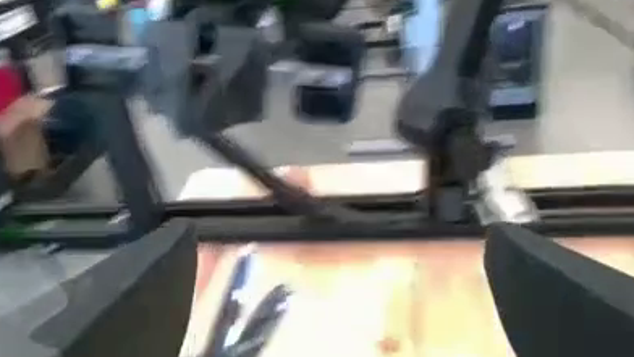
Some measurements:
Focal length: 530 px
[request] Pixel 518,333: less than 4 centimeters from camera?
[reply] no
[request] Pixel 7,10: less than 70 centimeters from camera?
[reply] no
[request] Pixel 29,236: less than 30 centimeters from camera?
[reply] no
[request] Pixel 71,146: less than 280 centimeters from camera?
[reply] yes
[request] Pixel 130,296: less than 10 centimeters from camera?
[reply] yes
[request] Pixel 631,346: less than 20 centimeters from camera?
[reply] yes
